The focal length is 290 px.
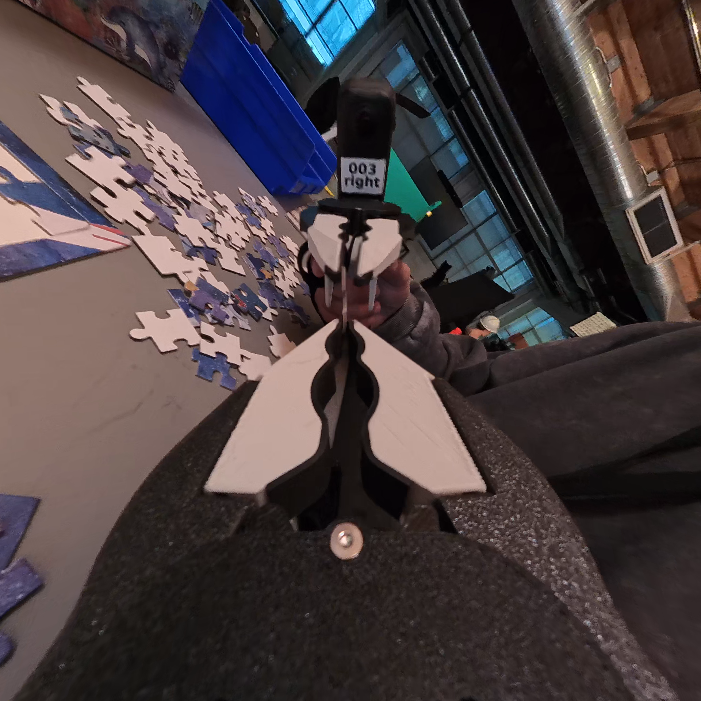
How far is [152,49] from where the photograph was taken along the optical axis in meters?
0.331

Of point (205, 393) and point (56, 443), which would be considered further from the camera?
point (205, 393)

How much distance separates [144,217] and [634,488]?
1.364 feet

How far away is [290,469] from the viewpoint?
67 mm

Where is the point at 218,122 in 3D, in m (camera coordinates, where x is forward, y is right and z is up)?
(0.442, -0.199, 0.343)

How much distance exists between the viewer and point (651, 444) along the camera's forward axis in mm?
239

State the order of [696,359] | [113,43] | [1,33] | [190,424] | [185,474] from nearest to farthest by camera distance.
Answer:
[185,474] → [190,424] → [1,33] → [696,359] → [113,43]

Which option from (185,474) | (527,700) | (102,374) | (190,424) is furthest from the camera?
(190,424)

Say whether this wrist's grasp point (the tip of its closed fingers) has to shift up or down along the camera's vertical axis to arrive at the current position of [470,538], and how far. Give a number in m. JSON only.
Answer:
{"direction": "down", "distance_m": 0.050}

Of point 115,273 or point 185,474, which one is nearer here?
point 185,474

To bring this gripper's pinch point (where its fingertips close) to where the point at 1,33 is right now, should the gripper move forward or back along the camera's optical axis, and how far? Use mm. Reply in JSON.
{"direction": "forward", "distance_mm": 52}

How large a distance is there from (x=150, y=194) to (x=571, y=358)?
47.5 cm

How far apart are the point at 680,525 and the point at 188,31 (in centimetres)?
65.8

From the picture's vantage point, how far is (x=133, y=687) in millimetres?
37

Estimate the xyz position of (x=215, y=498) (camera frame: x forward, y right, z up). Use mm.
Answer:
(62, -29, -31)

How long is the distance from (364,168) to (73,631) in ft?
0.973

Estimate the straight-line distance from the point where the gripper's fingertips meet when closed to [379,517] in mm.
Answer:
153

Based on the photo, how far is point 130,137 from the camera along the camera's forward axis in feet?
0.849

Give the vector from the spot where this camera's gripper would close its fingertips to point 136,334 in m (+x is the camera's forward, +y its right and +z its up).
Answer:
(0.010, -0.119, -0.006)

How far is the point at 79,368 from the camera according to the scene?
13.4 centimetres

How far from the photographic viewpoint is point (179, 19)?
331mm

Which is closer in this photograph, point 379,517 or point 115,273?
point 115,273

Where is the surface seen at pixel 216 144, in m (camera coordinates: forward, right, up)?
(0.410, -0.186, 0.288)

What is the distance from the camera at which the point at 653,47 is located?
2.741 m

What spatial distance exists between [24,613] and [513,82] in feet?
19.255

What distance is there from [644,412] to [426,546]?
1.072 ft

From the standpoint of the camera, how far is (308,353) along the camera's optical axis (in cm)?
10.8
